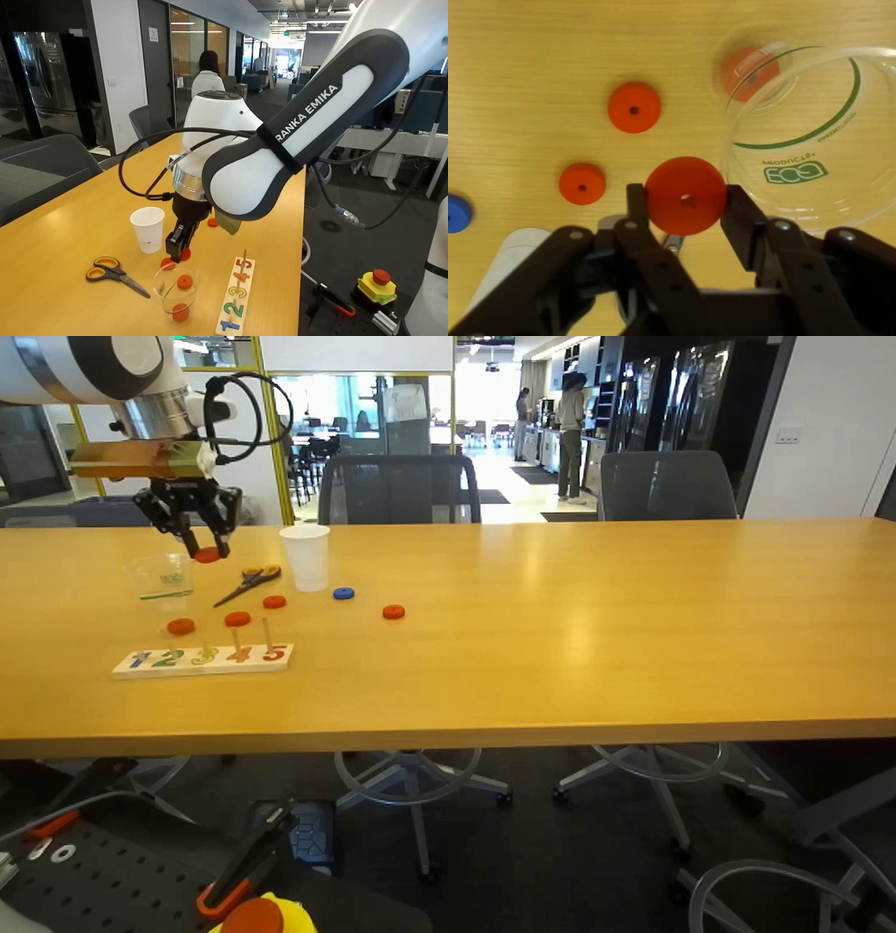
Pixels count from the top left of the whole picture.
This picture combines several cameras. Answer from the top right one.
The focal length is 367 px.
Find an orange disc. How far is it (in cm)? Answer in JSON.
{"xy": [696, 175], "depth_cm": 15.9}
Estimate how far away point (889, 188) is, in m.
0.306
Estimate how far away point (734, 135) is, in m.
0.278
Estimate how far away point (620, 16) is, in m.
0.232
